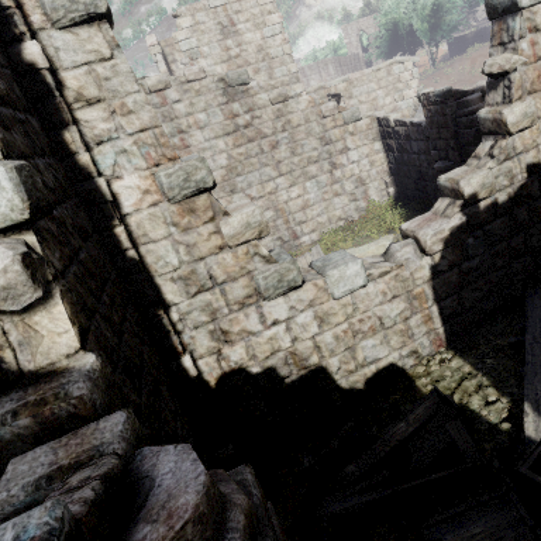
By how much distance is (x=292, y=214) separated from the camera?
16416 millimetres

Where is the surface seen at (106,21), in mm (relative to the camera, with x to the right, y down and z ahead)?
(-1996, -3109, 5733)

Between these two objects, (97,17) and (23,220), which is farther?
(97,17)

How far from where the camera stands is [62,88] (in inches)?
229

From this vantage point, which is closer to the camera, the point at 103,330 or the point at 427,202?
the point at 103,330

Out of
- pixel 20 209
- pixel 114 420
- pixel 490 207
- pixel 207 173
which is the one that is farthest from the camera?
pixel 490 207

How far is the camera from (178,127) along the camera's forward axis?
14.9 m

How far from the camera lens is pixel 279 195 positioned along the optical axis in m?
16.1

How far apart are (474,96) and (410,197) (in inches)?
216

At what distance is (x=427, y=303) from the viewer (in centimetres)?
779

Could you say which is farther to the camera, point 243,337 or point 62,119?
point 243,337

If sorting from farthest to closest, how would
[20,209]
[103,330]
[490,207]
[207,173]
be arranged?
[490,207] > [207,173] > [103,330] > [20,209]

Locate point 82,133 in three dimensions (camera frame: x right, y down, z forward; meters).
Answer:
(-2.34, -1.77, 5.99)

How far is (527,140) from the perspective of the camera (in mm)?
7483

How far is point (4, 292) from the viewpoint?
10.5ft

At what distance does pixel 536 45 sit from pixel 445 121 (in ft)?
15.1

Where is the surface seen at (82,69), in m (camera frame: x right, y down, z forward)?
(-2.29, -2.52, 5.82)

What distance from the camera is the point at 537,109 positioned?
7380 millimetres

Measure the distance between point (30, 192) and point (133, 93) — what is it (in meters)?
3.03

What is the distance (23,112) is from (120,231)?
5.79ft

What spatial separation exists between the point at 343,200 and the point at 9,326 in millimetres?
14450

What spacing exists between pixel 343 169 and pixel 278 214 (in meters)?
2.98

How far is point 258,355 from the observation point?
7.28 metres
